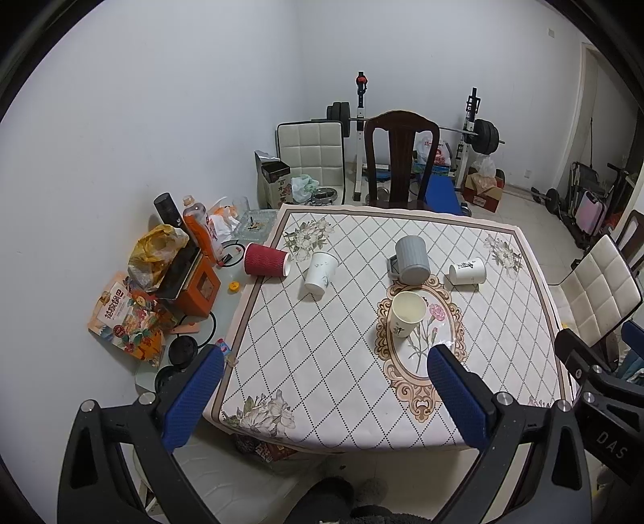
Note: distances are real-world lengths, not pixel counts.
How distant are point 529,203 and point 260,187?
2.840m

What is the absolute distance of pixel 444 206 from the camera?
162.1 cm

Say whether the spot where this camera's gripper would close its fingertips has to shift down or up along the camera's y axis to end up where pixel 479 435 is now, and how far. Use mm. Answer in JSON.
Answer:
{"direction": "down", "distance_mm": 21}

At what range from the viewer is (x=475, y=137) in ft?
5.221

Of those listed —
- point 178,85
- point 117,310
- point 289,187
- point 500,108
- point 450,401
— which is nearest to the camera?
point 450,401

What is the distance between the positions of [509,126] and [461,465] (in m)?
2.767

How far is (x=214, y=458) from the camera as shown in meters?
0.484

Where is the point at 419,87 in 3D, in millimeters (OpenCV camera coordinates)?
(828, -1600, 1574)

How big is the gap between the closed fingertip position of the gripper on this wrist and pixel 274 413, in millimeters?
388

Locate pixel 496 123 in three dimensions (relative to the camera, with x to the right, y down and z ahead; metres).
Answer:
(1.674, -1.454, 1.626)

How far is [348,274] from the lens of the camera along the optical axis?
0.636 metres

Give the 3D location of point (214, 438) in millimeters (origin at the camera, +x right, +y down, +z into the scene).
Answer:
(-314, 475, 547)

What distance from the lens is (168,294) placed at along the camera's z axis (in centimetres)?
47.4

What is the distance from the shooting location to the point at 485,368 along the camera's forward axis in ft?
1.421

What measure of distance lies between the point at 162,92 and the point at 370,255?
2.552 ft

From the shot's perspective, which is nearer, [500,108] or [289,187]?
[289,187]

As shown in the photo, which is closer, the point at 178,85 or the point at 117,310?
the point at 117,310

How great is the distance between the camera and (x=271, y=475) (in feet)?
1.698

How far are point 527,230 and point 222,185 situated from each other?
2504 mm

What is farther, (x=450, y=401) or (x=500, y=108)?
(x=500, y=108)

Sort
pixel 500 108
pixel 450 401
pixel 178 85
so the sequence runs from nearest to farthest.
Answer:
pixel 450 401 < pixel 178 85 < pixel 500 108

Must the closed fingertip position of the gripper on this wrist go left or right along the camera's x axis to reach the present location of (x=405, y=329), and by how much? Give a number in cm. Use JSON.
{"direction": "right", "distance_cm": 16.4}

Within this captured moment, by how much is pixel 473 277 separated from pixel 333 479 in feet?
2.838

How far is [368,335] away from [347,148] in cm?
213.2

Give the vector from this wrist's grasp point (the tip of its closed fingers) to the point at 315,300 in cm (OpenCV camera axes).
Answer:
(-1.9, 3.0, 46.1)

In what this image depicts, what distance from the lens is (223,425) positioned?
0.415 m

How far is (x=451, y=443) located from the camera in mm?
349
